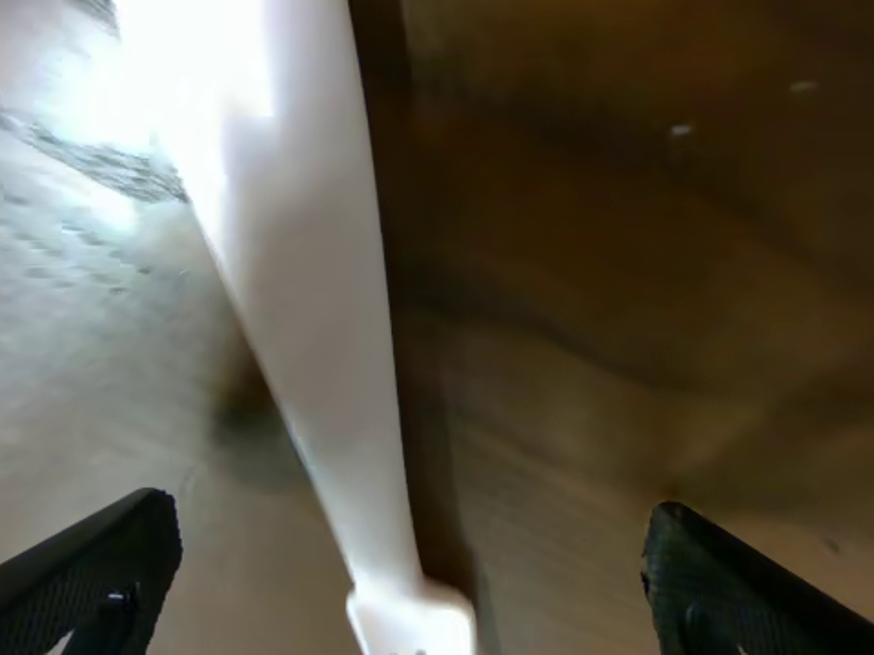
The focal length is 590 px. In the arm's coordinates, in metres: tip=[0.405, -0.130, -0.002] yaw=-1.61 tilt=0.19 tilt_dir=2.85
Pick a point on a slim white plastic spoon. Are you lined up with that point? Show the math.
Slim white plastic spoon: pixel (248, 64)
Spot straight below the gripper: (406, 512)
Offset right in the picture ≈ -0.016 m
Offset up in the picture ≈ 0.070 m
Picture right, in the arm's axes = (cos(yaw), sin(yaw)) = (cos(-1.61), sin(-1.61)) = (-0.039, -0.999)
Picture up, in the arm's axes = (-sin(yaw), cos(yaw)) = (0.999, -0.039)
Move = offset right · picture right + offset up · picture up = -0.016 · (-0.039, -0.999) + 0.070 · (0.999, -0.039) = (0.071, 0.013) m
Goal = tip + move = (0.405, -0.130) + (0.071, 0.013) = (0.476, -0.117) m
Length of the move = √(0.071² + 0.013²) = 0.072 m
Lined up (within 0.02 m)? 0.072 ≥ 0.02, so no
